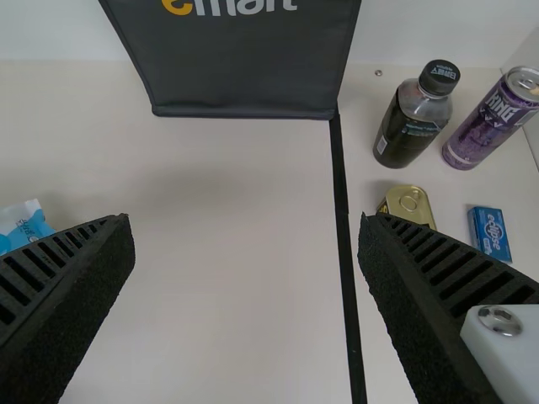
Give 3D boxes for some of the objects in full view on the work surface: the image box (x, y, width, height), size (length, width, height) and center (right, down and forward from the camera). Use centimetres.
1. dark plastic bottle: [373, 60, 88, 108], [6.4, 5.5, 16.3], [18.6, -10.1, 43.9] cm

